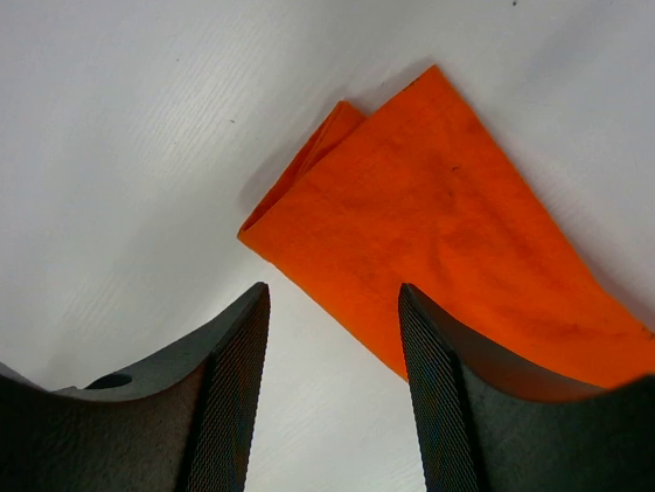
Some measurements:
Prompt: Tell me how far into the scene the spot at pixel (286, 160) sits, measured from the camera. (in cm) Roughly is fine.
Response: approximately 25 centimeters

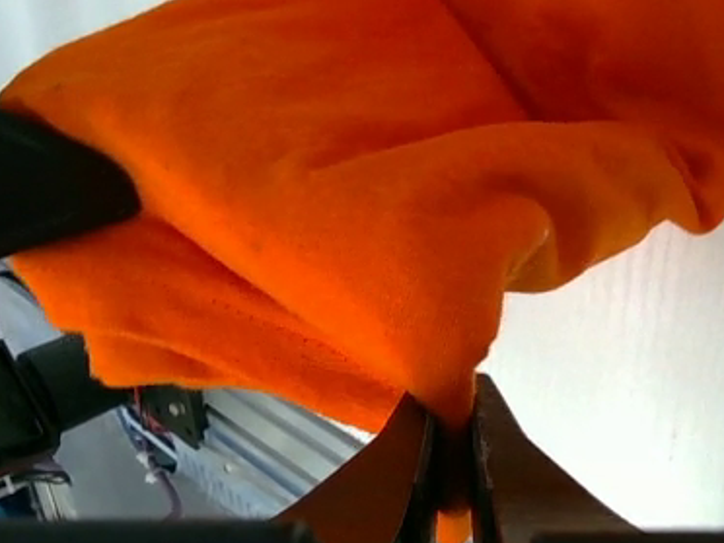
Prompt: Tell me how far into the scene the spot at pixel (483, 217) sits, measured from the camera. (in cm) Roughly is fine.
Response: approximately 12 centimeters

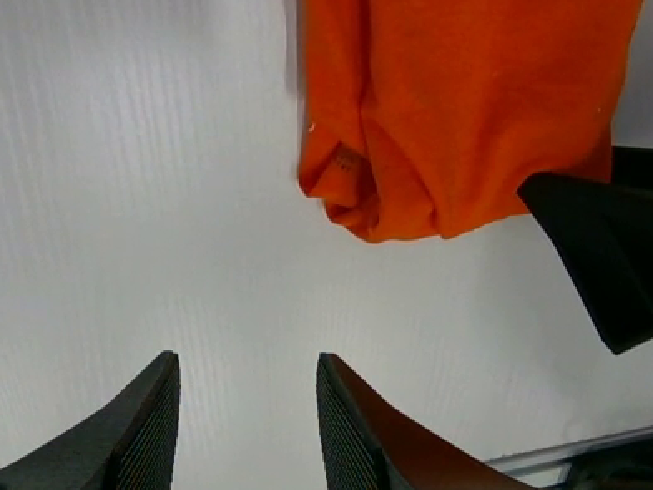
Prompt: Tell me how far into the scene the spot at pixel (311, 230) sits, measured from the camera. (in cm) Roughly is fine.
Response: approximately 30 centimeters

